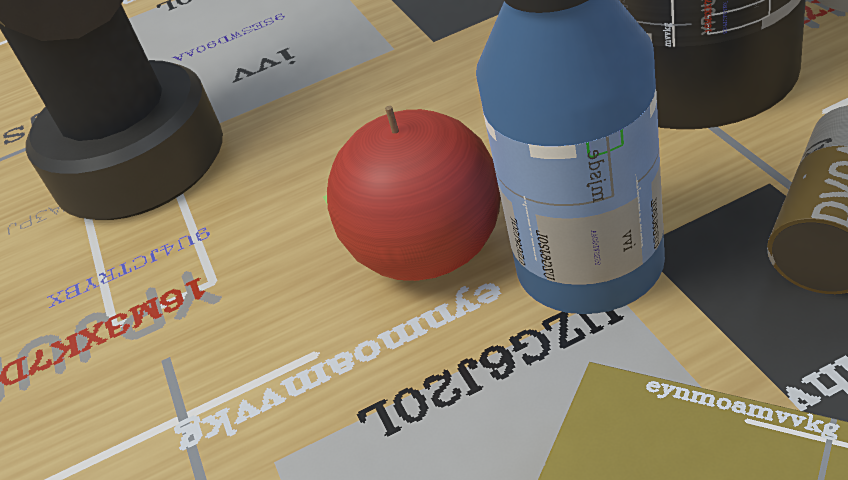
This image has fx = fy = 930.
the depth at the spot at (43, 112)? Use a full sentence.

The estimated depth of the spot at (43, 112) from the camera is 0.435 m.

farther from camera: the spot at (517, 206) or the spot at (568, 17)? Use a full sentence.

Looking at the spot at (517, 206) and the spot at (568, 17), the one further back is the spot at (517, 206).

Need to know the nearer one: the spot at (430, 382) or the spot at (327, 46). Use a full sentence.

Measured from the camera, the closer of the spot at (430, 382) and the spot at (327, 46) is the spot at (430, 382).

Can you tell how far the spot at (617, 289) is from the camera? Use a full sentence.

Measured from the camera, the spot at (617, 289) is 0.313 m away.

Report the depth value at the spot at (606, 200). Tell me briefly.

The spot at (606, 200) is at a depth of 0.286 m.

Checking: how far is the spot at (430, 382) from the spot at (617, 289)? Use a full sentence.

The estimated distance from the spot at (617, 289) to the spot at (430, 382) is 0.071 m.

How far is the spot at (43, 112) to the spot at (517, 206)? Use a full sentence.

Between the spot at (43, 112) and the spot at (517, 206), the distance is 0.254 m.

